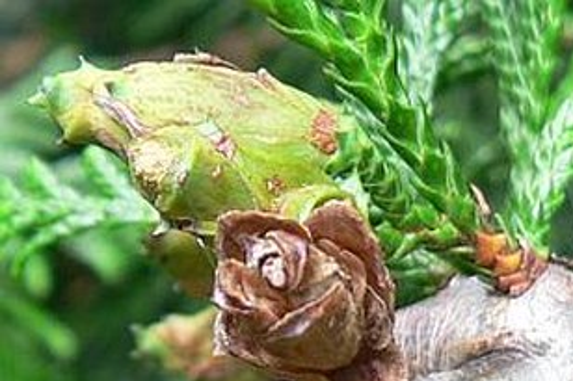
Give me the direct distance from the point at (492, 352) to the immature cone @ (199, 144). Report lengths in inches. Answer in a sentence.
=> I'd say 1.6 inches.
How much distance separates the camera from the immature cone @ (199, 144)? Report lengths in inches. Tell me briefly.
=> Depth: 6.8 inches.
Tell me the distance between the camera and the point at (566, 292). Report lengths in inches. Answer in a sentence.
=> It's about 8.1 inches away.
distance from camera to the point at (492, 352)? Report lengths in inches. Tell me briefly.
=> 8.0 inches from the camera.
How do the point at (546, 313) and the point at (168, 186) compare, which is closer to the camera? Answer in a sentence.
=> I'd say the point at (168, 186).
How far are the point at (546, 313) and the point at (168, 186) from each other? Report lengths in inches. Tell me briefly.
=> approx 1.7 inches
